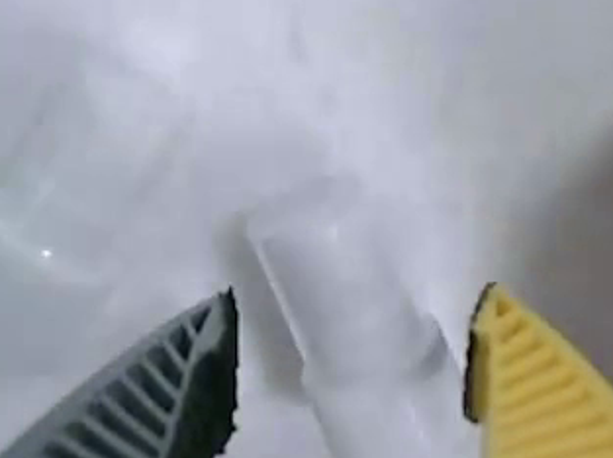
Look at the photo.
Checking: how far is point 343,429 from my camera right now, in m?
0.16 metres

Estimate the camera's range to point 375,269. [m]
0.15 metres

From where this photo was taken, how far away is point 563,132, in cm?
14 centimetres

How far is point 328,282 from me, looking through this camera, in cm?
15 centimetres

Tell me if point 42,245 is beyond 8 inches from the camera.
no

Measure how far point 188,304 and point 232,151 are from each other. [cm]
3 centimetres

